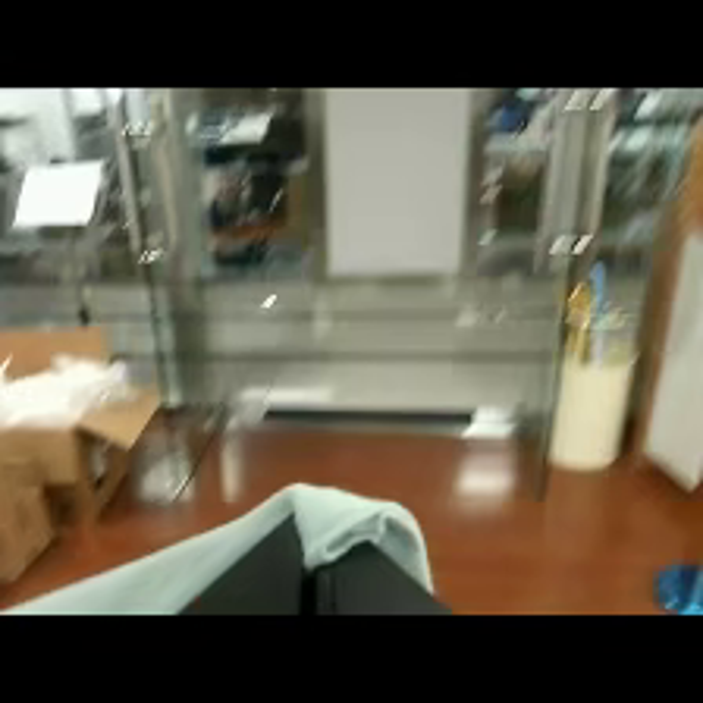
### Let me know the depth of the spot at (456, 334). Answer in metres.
1.299 metres

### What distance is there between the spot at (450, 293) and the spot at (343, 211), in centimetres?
23.6 centimetres

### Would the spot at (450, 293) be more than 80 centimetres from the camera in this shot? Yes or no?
Yes

